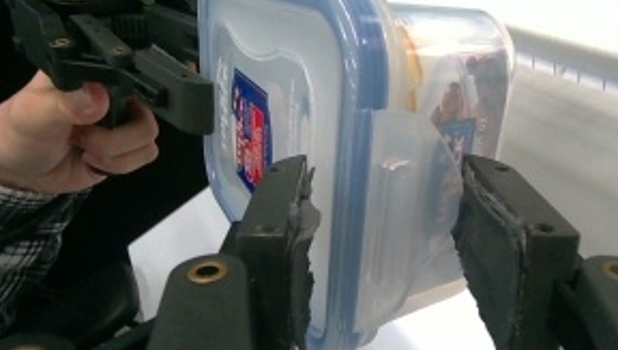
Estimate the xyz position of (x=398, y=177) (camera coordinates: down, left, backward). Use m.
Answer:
(0.000, -0.018, -0.092)

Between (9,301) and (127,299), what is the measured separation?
117mm

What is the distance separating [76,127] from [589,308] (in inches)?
10.67

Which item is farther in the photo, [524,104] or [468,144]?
[524,104]

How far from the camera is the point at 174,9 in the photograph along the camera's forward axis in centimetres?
24.9

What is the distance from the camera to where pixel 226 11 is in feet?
0.53

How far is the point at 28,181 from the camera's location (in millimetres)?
303

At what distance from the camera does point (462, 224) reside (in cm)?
9.9

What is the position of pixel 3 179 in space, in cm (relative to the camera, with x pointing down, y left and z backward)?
(0.2, 19.0, -30.5)

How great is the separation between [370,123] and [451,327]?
270mm

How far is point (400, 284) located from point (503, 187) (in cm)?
3.5

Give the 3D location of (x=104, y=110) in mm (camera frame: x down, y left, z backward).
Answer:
(-31, 97, -229)

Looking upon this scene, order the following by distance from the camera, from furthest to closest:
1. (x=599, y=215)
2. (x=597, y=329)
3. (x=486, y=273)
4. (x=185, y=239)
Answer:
(x=185, y=239)
(x=599, y=215)
(x=486, y=273)
(x=597, y=329)

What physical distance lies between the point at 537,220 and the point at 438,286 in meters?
0.05

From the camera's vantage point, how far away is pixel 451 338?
0.31 m

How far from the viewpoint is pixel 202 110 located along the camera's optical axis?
0.19m

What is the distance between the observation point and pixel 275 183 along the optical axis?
8.5 cm

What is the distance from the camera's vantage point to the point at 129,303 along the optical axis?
0.49 metres

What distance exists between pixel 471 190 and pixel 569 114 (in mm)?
328

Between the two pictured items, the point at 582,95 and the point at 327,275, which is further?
the point at 582,95

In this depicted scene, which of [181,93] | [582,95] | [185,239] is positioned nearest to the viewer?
[181,93]

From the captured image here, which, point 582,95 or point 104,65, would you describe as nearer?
point 104,65

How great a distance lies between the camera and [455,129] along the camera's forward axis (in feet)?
0.32
